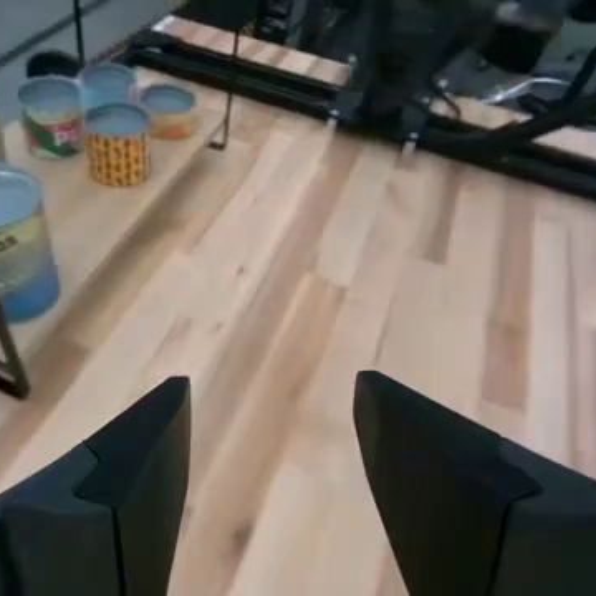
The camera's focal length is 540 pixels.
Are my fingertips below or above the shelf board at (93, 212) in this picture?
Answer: below
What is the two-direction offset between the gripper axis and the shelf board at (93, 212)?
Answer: 13.3 cm to the left, 3.7 cm down
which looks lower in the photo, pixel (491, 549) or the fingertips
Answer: pixel (491, 549)
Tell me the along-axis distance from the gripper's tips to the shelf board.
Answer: about 40.7 cm
